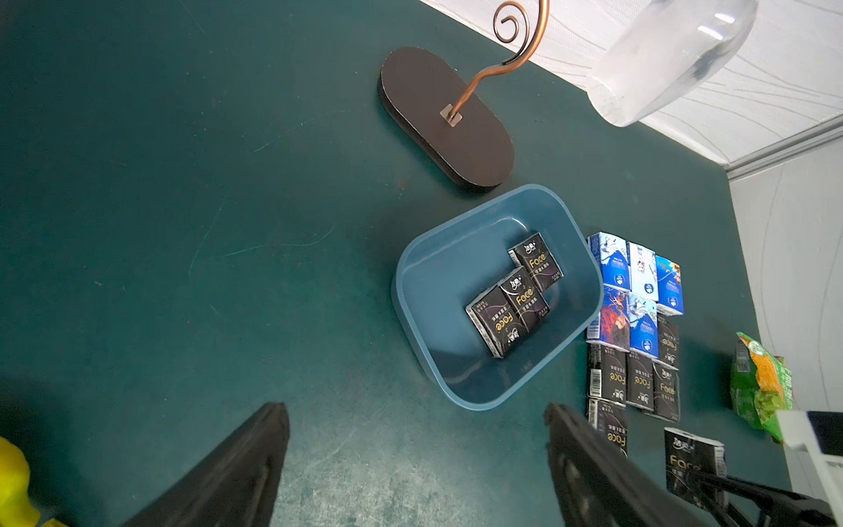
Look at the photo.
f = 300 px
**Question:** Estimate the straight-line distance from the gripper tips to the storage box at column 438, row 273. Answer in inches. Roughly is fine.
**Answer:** approx. 10 inches

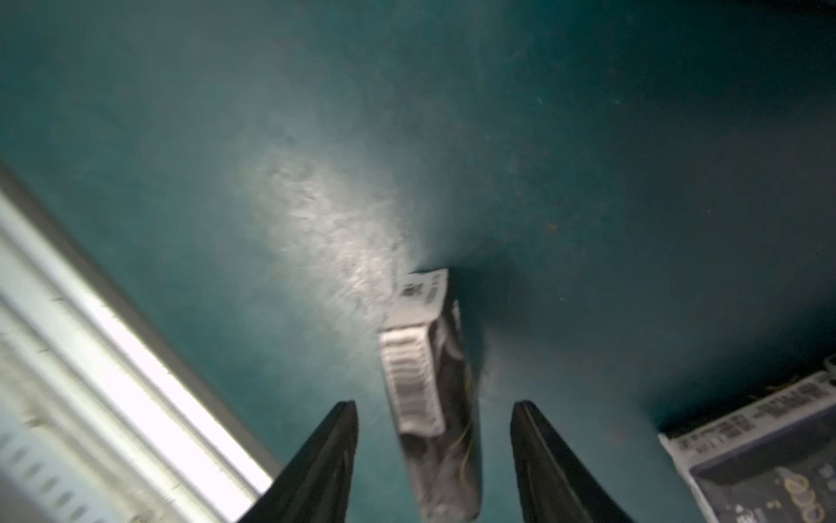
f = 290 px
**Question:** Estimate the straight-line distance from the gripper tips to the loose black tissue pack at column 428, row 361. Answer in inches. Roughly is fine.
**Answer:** approx. 1 inch

